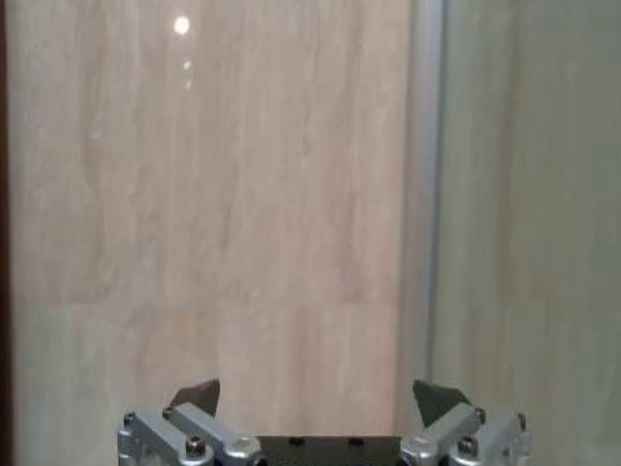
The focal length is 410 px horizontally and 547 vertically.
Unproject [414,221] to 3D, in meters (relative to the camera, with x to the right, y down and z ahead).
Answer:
(0.146, -0.012, 0.576)

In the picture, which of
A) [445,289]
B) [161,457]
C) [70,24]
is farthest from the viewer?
[445,289]

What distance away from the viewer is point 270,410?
1.829 feet

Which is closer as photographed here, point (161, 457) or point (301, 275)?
point (161, 457)

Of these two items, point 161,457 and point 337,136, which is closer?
point 161,457

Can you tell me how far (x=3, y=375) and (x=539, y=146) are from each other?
2.614 ft

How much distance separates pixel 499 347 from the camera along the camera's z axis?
66.4 cm

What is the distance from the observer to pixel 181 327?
1.722ft

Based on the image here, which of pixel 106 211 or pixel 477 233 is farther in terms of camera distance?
pixel 477 233

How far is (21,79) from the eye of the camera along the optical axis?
47.0 centimetres

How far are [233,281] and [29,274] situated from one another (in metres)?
0.25

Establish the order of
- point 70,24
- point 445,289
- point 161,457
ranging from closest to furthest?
point 161,457 < point 70,24 < point 445,289

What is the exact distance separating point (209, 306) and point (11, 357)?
0.779 ft

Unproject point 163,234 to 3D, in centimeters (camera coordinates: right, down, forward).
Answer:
(-19.0, 0.1, 51.6)

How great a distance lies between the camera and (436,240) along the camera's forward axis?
57.7 centimetres

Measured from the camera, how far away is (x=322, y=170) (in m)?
0.57

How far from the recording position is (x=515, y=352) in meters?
0.67

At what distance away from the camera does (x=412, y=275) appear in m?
0.57

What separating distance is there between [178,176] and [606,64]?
0.70 meters

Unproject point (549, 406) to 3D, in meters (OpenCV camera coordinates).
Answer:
(0.410, 0.224, 0.695)

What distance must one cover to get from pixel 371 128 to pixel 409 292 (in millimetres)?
184

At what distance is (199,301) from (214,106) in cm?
19.3

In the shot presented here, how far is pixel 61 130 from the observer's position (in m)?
0.48
